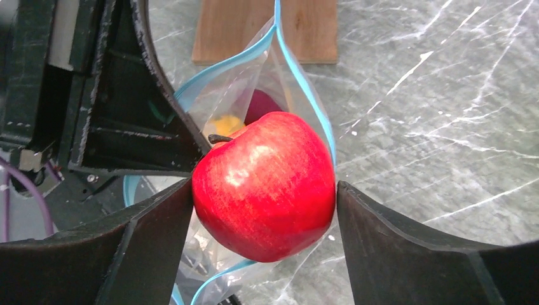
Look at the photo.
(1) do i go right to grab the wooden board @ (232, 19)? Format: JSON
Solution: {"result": false}
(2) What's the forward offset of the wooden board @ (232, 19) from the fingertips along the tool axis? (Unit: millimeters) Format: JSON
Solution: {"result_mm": 362}
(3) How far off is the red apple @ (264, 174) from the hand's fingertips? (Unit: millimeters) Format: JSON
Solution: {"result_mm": 28}
